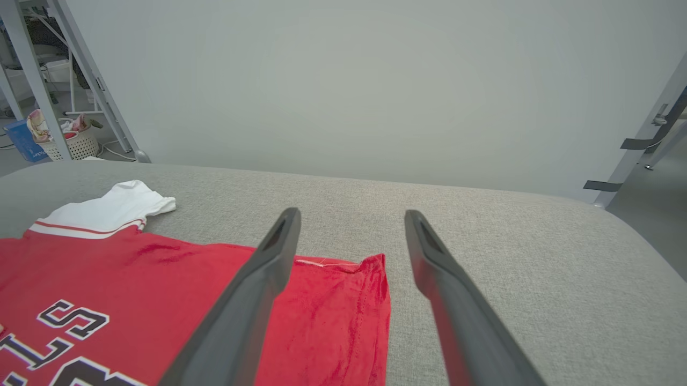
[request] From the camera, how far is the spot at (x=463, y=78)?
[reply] Around 45.2 centimeters.
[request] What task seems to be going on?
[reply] Folding or handling a garment
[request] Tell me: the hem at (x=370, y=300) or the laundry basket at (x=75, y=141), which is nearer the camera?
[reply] The hem.
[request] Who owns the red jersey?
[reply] The photo can't show who owns the jersey.
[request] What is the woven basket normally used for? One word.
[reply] Storage
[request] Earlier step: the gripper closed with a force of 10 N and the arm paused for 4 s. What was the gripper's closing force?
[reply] 10 N
